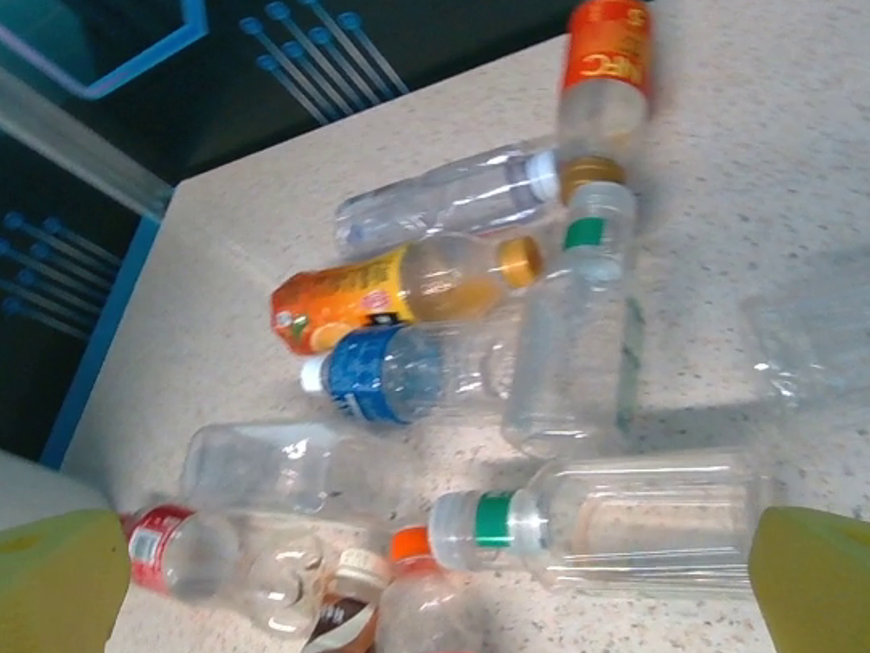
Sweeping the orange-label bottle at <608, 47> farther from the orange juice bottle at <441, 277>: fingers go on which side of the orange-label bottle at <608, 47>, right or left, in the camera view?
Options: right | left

left

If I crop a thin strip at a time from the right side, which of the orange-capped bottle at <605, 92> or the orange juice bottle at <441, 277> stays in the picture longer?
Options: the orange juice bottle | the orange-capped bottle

the orange juice bottle

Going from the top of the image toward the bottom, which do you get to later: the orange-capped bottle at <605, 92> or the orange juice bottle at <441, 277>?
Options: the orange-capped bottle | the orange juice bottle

the orange juice bottle

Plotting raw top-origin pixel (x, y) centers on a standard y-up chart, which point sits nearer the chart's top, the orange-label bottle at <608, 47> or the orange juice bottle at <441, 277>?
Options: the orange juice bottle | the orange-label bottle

the orange juice bottle

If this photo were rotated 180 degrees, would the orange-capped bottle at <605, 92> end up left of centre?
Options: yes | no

yes

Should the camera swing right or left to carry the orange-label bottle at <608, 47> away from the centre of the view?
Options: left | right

left

